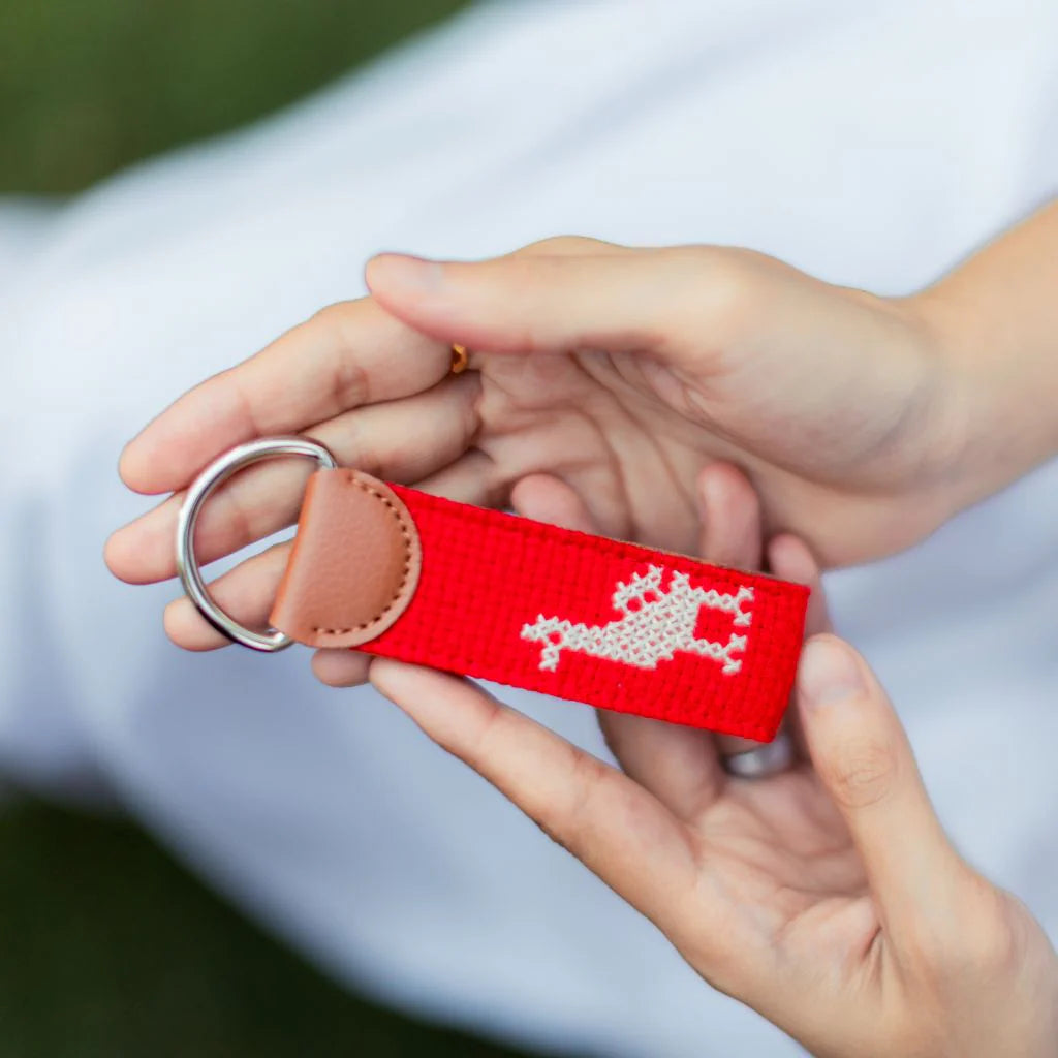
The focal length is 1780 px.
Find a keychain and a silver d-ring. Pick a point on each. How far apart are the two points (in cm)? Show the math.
Keychain: pixel (516, 602), depth ≈ 35.0 cm
Silver d-ring: pixel (195, 509), depth ≈ 33.7 cm
Gap in the image plane ≈ 6.3 cm
Depth gap = 35.0 - 33.7 = 1.3 cm
Total distance = √(gap in the image plane² + depth gap²) = √(6.3² + 1.3²) = 6.4 cm
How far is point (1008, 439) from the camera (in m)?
0.38
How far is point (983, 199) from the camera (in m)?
0.38
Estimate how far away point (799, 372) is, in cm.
33.8
